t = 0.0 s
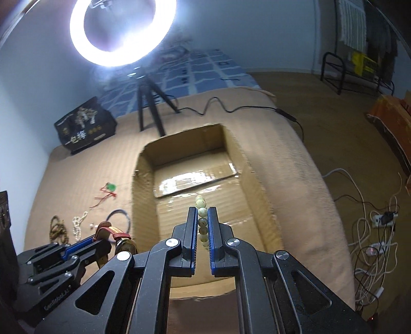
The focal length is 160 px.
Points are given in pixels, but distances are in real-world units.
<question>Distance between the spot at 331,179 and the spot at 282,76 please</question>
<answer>48.9 in.</answer>
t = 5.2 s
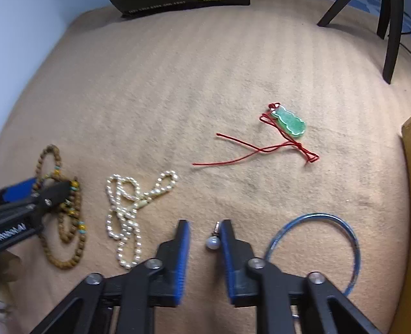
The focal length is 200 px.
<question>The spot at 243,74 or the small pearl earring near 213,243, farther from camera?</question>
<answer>The spot at 243,74.</answer>
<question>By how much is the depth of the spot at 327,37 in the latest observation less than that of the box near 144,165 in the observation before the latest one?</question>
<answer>4.3 in.</answer>
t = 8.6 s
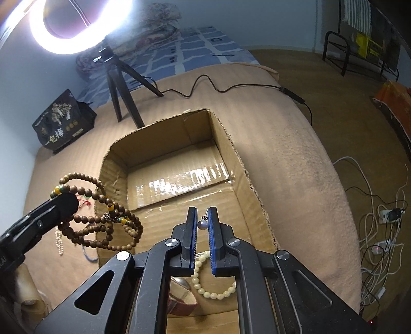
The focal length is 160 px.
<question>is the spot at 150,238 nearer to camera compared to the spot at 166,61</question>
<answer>Yes.</answer>
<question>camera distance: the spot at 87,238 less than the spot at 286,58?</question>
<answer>Yes.</answer>
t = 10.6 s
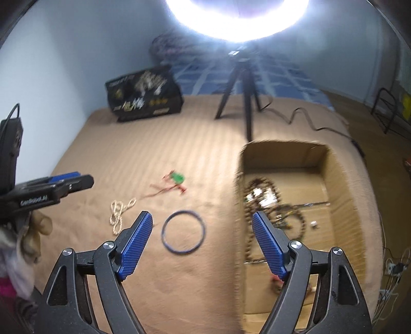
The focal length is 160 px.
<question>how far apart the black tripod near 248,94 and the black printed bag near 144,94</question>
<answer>11.5 in.</answer>
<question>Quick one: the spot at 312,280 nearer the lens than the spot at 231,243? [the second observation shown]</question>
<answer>Yes.</answer>
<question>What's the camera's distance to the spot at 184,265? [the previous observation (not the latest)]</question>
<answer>2.6 in.</answer>
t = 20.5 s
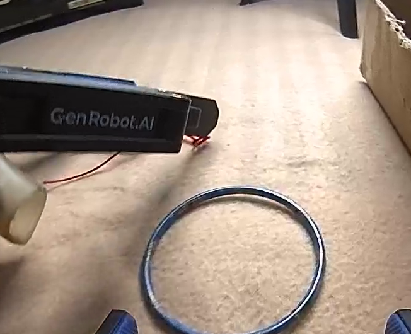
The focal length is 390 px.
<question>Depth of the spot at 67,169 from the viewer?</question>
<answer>7.8 in.</answer>
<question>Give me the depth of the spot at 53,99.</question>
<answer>3.6 in.</answer>
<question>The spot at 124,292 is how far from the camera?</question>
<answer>5.5 in.</answer>
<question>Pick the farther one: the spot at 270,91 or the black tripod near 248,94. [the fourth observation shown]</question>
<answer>The spot at 270,91.</answer>
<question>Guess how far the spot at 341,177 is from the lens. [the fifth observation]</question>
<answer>6.5 in.</answer>
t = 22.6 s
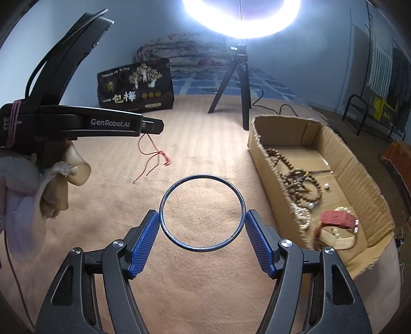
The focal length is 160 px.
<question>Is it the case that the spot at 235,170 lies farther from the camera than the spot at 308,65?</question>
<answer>No.</answer>
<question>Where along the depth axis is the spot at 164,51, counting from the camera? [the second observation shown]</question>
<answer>7.9 in.</answer>
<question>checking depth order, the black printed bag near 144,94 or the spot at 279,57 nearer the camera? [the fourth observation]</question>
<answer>The black printed bag near 144,94.</answer>
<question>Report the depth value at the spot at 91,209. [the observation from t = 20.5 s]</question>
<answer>6.9 in.</answer>
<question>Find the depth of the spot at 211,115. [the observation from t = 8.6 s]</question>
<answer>7.7 in.</answer>
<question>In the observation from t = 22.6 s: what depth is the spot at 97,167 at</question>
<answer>10.2 in.</answer>
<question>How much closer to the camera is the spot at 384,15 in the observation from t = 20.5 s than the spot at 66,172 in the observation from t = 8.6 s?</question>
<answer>6.6 in.</answer>
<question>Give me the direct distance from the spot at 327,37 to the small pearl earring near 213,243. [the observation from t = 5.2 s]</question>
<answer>10.4 in.</answer>
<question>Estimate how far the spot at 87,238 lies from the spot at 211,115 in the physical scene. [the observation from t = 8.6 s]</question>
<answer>11.4 in.</answer>
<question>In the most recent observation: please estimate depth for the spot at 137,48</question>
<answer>30.4 in.</answer>
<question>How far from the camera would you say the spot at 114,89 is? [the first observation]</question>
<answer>35.0 in.</answer>
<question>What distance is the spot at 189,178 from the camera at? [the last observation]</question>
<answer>5.7 in.</answer>
